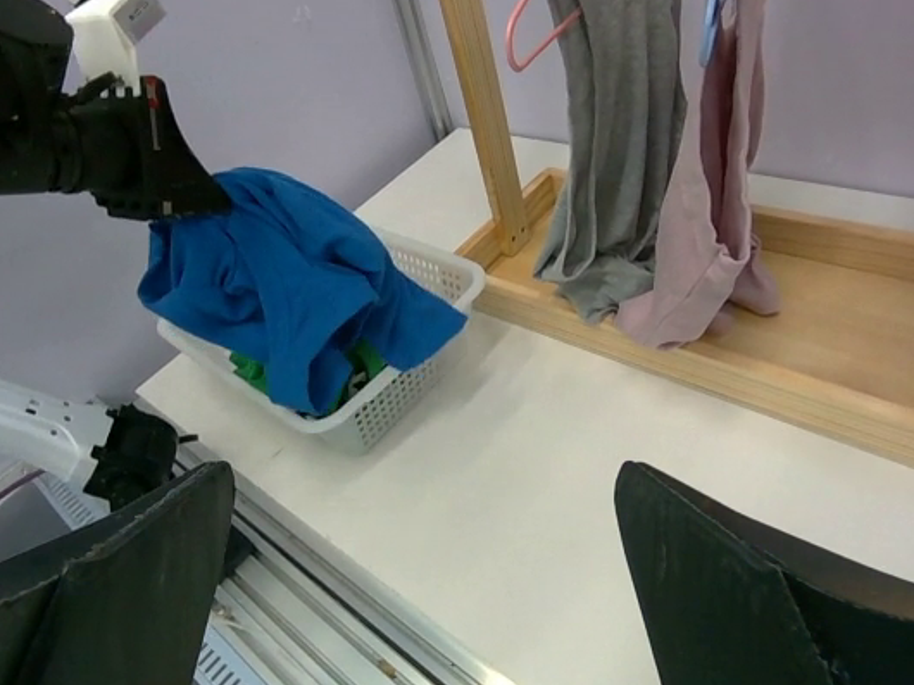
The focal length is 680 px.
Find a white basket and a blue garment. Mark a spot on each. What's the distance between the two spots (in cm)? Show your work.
White basket: pixel (452, 278), depth ≈ 75.4 cm
Blue garment: pixel (283, 280), depth ≈ 56.1 cm
Offset in the image plane ≈ 14.9 cm
Depth offset = 75.4 - 56.1 = 19.3 cm
Distance = √(offset in the image plane² + depth offset²) = √(14.9² + 19.3²) = 24.4 cm
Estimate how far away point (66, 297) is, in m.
0.855
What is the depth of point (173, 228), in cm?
54.5
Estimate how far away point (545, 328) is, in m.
0.765
